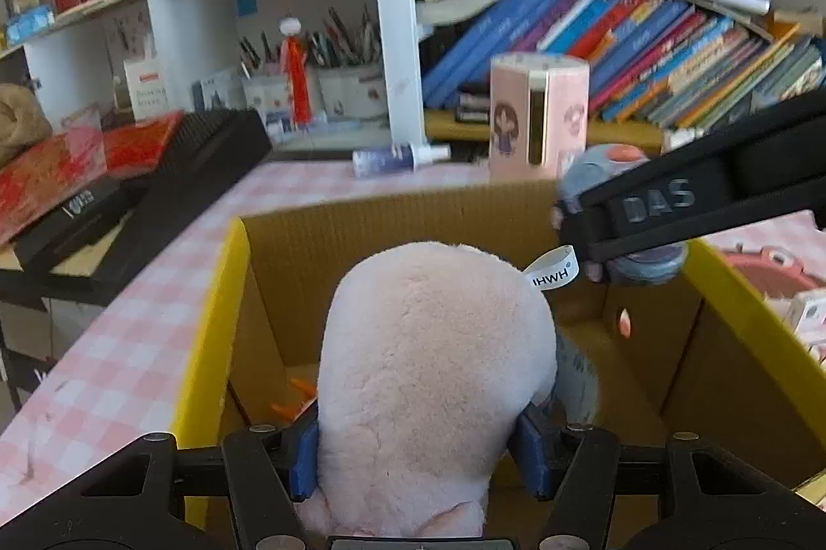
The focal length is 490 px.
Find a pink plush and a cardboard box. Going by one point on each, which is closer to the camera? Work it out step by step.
Pink plush: at (433, 360), depth ≈ 11.5 cm
Cardboard box: at (767, 354), depth ≈ 16.4 cm
Comparison: 11.5 < 16.4
Closer to the camera: pink plush
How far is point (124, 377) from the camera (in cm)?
31.4
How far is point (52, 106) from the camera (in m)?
0.742
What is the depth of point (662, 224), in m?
0.094
